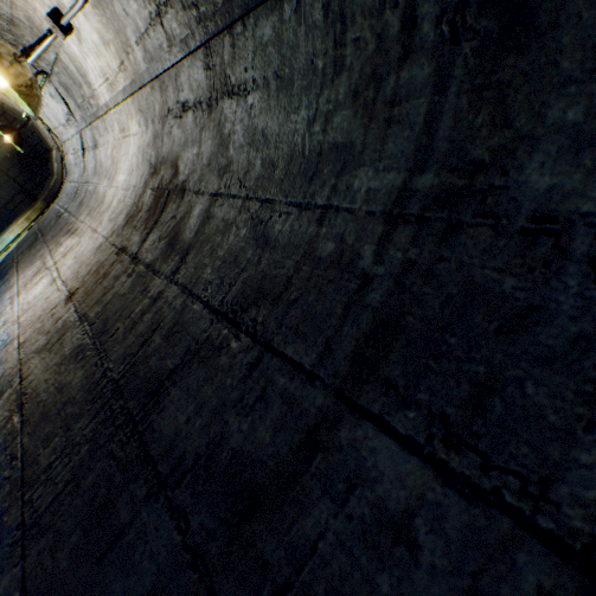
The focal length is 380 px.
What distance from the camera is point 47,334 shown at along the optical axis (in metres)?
1.70

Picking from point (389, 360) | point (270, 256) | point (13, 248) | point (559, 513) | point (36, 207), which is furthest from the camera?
point (36, 207)

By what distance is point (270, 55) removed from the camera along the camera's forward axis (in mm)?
1053

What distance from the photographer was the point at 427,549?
40cm

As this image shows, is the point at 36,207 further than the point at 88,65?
Yes

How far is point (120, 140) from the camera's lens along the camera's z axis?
2614 millimetres

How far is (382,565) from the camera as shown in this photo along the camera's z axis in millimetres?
412

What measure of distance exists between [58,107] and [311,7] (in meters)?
4.25

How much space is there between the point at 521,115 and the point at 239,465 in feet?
2.21

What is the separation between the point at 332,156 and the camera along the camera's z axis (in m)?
0.86

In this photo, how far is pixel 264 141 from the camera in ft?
3.59

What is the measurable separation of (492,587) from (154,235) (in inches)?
62.2

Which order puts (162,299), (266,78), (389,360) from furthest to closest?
1. (162,299)
2. (266,78)
3. (389,360)

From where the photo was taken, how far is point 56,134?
5.37m

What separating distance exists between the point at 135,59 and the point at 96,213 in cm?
117

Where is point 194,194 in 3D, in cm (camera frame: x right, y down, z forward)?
(-38, -38, 144)

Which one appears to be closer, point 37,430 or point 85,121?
point 37,430

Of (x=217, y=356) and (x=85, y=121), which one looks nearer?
(x=217, y=356)

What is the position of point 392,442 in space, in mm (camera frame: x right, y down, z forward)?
(127, 194, 492)

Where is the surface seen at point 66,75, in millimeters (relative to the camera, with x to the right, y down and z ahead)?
(-1808, -1730, 3118)

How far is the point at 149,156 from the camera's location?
2.03 meters

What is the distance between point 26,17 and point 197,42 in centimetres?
218

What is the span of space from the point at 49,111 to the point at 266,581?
5751mm
